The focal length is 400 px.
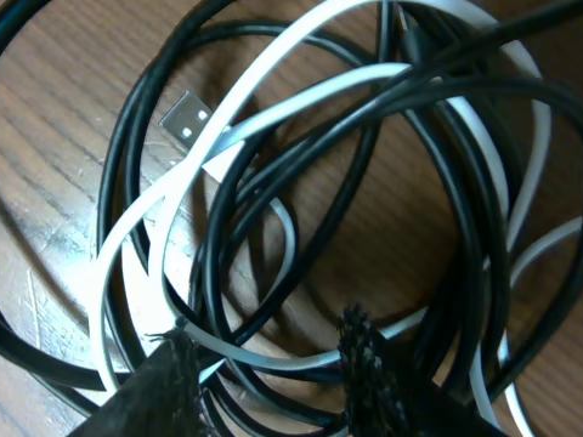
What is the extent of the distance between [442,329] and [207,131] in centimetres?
8.8

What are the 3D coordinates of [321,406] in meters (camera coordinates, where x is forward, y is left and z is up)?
(0.134, -0.010, -0.063)

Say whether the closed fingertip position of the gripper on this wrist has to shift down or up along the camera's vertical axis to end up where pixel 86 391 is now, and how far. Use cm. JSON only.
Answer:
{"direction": "down", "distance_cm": 2.7}

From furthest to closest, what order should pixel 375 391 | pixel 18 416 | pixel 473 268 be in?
pixel 18 416, pixel 473 268, pixel 375 391

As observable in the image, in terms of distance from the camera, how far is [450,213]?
125mm

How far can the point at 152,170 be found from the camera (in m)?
0.125

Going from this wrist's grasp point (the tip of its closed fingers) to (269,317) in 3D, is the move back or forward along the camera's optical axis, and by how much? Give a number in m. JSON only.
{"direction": "forward", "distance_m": 0.030}

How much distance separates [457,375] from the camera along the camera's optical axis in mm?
117

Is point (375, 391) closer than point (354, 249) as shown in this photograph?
Yes

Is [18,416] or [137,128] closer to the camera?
[137,128]

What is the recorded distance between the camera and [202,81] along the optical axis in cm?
12.1

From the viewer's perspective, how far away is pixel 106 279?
120mm

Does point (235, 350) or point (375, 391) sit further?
point (235, 350)

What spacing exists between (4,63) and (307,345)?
13.8cm

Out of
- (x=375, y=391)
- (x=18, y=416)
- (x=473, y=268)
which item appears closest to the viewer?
(x=375, y=391)

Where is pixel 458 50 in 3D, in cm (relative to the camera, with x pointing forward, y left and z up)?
(10.5, -4.3, 4.3)

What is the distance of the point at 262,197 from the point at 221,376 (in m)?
0.063

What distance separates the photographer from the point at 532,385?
130mm

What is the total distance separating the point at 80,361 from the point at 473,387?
0.424 ft

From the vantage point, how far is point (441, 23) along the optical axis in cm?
11.1

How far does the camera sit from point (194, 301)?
123 mm

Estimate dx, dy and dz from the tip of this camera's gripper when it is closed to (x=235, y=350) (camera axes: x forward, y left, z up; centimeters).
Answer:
(2.2, 0.8, -0.5)

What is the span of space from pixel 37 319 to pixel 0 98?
0.078 meters

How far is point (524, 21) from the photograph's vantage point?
0.113 m

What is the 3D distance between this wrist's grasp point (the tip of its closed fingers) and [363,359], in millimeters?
27

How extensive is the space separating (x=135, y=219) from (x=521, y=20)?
0.121m

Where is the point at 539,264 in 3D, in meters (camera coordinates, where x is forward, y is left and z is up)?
(0.126, -0.075, -0.014)
